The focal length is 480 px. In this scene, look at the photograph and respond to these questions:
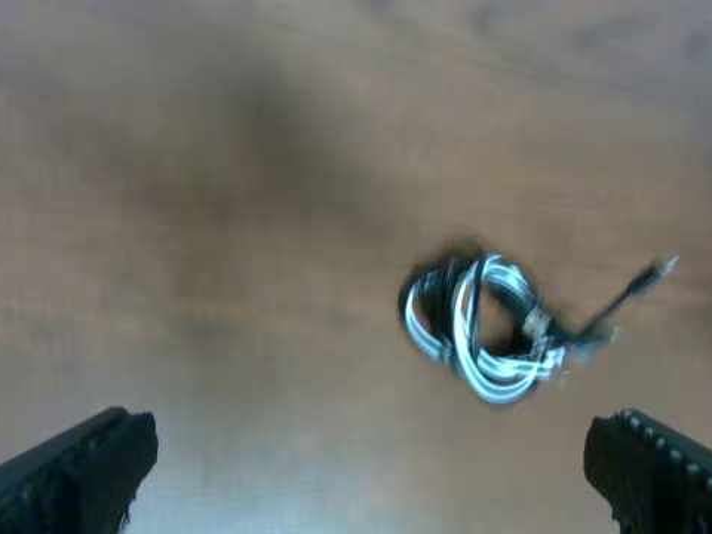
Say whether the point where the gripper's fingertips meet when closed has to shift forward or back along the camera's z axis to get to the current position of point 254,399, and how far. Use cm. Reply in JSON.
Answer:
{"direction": "forward", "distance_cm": 18.7}

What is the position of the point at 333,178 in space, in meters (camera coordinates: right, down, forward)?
(-0.015, -0.059, 0.326)

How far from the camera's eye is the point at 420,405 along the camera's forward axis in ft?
1.006

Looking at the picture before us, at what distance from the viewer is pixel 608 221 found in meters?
0.383

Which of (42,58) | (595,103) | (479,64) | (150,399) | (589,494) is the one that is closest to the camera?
(150,399)

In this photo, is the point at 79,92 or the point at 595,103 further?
the point at 595,103

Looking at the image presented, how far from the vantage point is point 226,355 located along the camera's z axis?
283 mm

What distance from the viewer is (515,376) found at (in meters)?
0.303

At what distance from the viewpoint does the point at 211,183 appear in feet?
0.998

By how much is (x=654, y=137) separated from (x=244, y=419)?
41.4cm

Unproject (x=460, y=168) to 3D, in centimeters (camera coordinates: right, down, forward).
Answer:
(7.8, -7.3, 35.5)

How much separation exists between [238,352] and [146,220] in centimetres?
9.5

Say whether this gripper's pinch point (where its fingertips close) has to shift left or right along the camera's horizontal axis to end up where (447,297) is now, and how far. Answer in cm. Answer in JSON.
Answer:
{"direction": "right", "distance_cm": 5.5}

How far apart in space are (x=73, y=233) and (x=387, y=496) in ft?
0.782

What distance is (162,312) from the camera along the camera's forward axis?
0.917ft

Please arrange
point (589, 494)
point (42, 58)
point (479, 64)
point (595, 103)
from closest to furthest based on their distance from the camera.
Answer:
point (42, 58), point (589, 494), point (479, 64), point (595, 103)

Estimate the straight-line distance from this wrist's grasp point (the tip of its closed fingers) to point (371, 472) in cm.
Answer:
21.4

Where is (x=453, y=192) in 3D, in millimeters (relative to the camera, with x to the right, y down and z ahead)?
(71, -55, 349)

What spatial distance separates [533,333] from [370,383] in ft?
0.369

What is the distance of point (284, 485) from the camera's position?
275 mm

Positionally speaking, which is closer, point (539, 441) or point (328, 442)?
point (328, 442)

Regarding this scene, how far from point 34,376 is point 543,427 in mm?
310

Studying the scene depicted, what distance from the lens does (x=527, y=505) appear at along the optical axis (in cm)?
31.1

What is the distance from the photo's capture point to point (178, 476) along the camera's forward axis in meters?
0.262

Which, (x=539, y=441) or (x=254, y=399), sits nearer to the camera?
(x=254, y=399)

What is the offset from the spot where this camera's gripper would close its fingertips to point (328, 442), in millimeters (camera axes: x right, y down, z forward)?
(-19, 71, 192)

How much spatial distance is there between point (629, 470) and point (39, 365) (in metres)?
0.277
